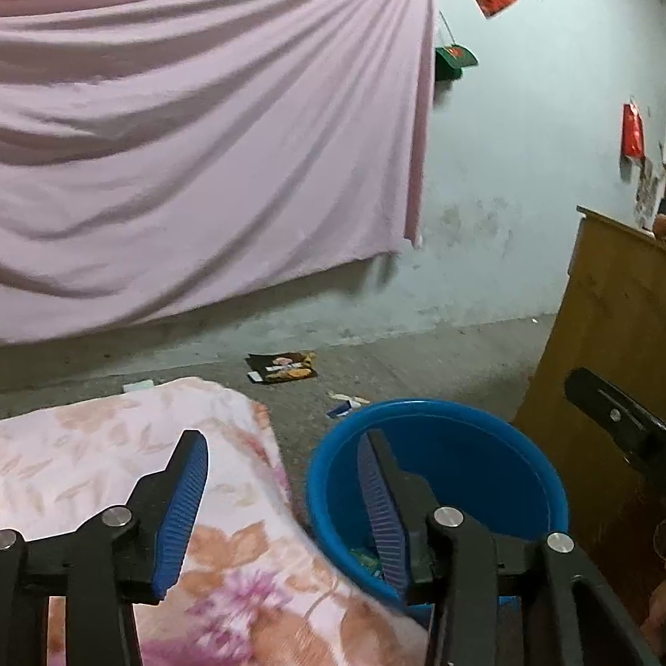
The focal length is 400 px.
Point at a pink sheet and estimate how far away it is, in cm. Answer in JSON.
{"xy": [121, 149], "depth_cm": 84.9}
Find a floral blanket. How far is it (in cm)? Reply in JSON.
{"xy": [37, 518], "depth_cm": 22.4}
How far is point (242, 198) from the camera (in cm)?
99.6
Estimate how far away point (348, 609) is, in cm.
18.7
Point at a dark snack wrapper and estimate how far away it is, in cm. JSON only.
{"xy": [282, 367], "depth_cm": 130.8}
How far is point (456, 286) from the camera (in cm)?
153.9
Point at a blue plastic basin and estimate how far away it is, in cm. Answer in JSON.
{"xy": [458, 420], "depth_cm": 42.7}
